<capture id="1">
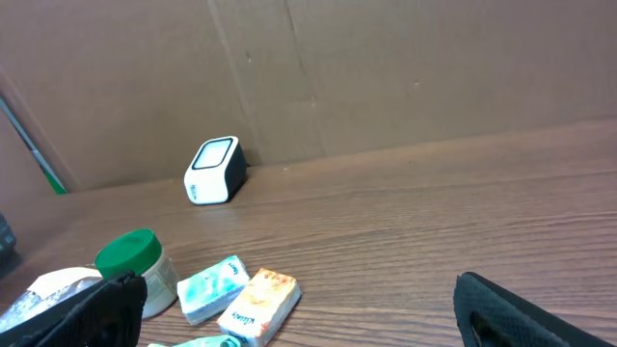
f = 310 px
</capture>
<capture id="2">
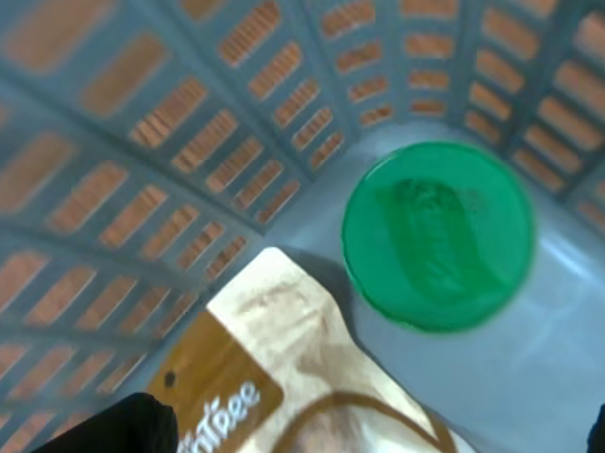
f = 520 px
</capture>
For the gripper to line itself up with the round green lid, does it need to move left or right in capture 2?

right

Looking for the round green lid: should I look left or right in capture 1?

left

